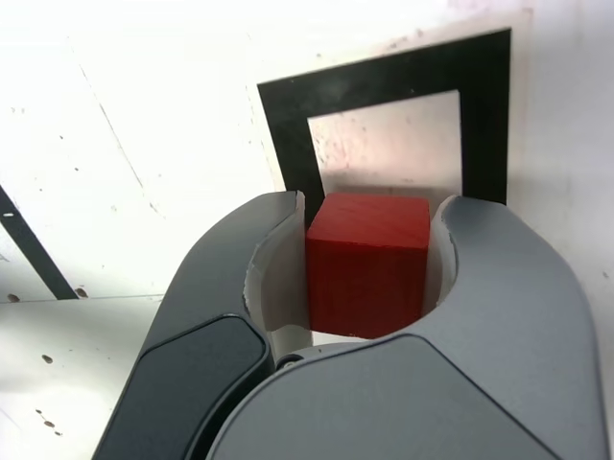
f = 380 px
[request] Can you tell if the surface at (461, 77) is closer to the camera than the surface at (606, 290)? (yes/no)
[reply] Yes
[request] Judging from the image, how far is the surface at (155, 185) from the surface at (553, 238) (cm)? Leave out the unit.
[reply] 19.5
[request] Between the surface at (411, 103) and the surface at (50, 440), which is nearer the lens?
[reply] surface at (411, 103)
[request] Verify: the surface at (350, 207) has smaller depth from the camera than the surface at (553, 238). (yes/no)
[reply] Yes
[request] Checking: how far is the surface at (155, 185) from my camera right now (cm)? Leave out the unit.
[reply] 19.6
